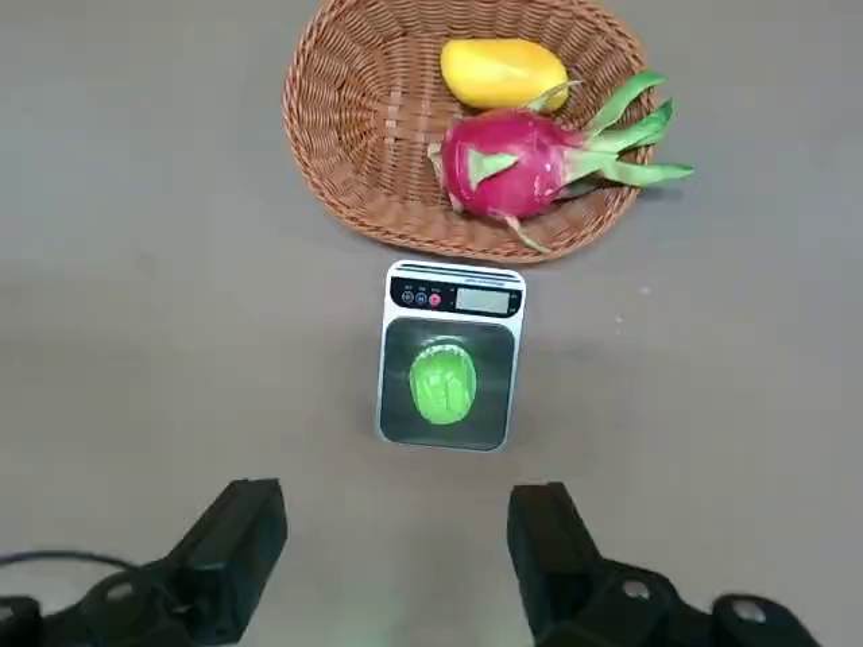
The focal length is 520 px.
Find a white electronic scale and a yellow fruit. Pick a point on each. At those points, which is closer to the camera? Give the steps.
White electronic scale: at (494, 384), depth: about 56.5 cm
Yellow fruit: at (502, 70), depth: about 46.8 cm
Comparison: 46.8 < 56.5
Answer: yellow fruit
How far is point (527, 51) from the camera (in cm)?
46.8
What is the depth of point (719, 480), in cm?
60.0
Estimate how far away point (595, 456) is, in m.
0.599
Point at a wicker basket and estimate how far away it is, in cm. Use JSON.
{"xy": [366, 121], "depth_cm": 53.7}
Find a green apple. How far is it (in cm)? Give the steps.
Location: (444, 382)
Edges: (410, 389), (476, 381)
Span in the image = sqrt((476 - 410)^2 + (389 - 381)^2) = 66 px
Physical span: about 6.5 cm
Distance from the camera = focal length * physical span / span in the image = 520 * 6.5 / 66 = 51.2 cm
